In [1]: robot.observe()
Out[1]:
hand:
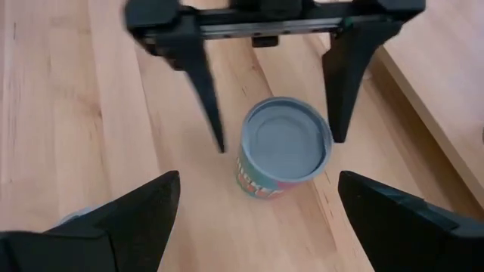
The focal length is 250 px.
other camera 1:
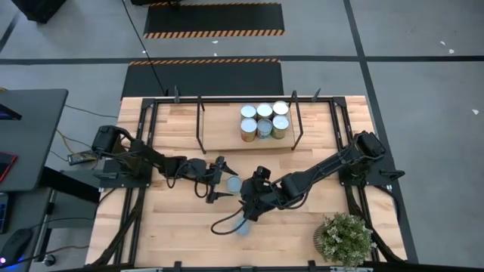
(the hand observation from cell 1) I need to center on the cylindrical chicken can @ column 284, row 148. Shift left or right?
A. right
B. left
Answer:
A
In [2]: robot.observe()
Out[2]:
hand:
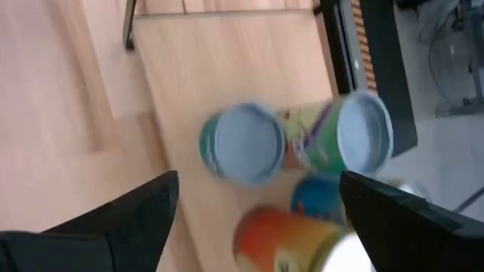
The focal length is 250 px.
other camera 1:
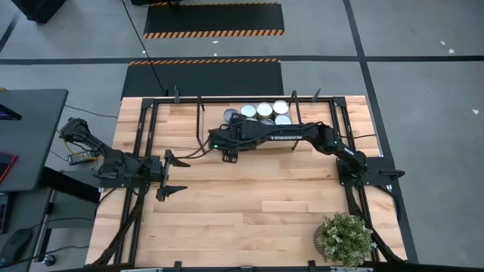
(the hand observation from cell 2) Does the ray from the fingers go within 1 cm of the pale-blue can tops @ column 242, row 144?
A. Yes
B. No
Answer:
B
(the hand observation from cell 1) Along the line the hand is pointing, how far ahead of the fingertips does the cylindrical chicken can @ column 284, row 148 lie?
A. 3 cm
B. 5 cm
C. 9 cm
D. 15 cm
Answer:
B
